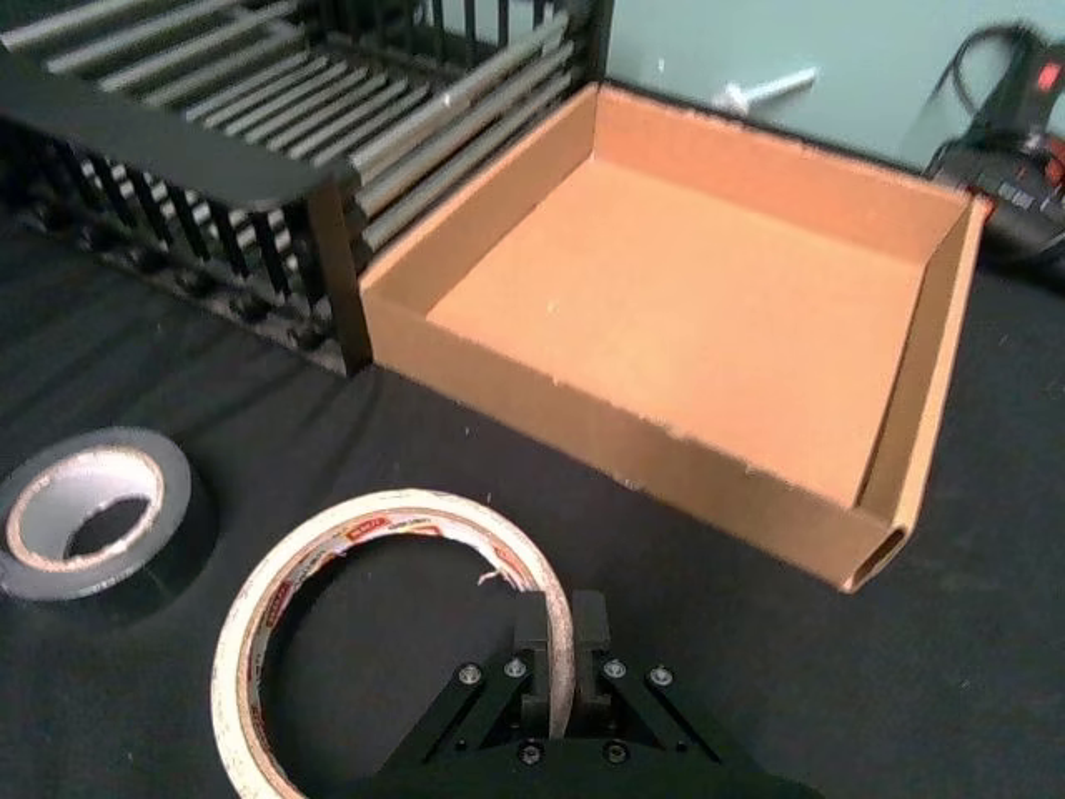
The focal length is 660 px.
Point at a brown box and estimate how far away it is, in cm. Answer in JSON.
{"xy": [711, 307], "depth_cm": 29.8}
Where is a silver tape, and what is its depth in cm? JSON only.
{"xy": [72, 481], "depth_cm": 20.9}
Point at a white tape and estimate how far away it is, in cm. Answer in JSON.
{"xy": [371, 516], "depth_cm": 19.4}
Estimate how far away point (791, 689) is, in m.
0.19
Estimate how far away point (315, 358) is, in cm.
26.8
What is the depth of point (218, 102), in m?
0.39
